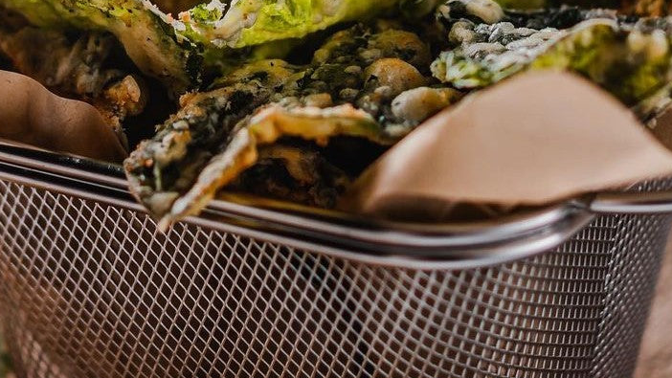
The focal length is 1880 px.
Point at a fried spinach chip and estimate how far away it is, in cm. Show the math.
Location: (285, 109)
Opposite edges: (129, 176), (428, 56)
Size in pixels = sqrt((428 - 129)**2 + (176 - 56)**2) = 322 px
Real size ~ 4.5 cm
Distance from the camera = focal length * real size / size in pixels = 1880 * 4.5 / 322 = 26.3 cm
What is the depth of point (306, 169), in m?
0.266
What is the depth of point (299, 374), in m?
0.273
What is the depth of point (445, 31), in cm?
27.7
